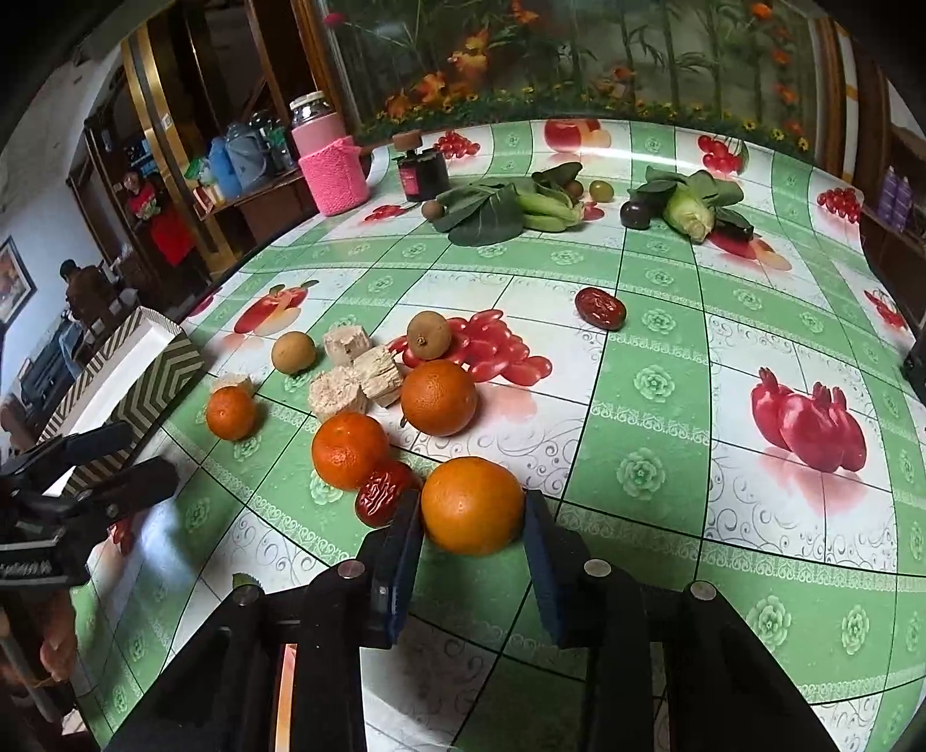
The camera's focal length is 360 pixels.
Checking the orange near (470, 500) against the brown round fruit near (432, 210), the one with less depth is the orange.
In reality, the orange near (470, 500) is 3.3 cm wide.
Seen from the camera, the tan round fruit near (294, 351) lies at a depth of 19.1 cm.
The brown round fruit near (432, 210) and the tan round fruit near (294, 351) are 20.7 cm apart.
